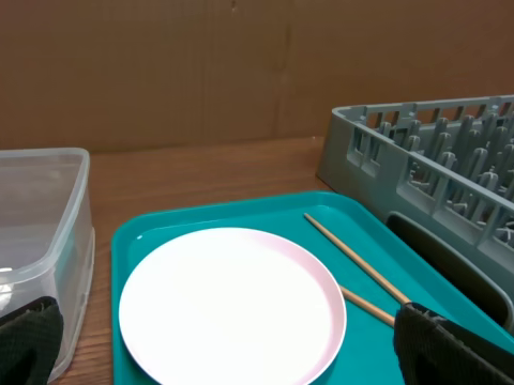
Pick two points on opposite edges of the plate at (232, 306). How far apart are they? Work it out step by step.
Physical size ≈ 18.5 cm
Opposite edges: (119, 307), (344, 305)
Size in the image = √((344 - 119)² + (307 - 305)²) = 225 px
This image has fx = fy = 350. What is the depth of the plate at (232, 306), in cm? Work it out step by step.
Distance from the camera = focal length · physical size / size in the image = 350 · 18.5 / 225 = 28.8 cm
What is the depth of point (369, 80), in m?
0.662
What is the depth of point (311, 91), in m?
0.639
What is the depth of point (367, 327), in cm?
29.5
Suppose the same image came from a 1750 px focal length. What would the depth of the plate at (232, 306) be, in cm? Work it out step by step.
Distance from the camera = focal length · physical size / size in the image = 1750 · 18.5 / 225 = 143.9 cm
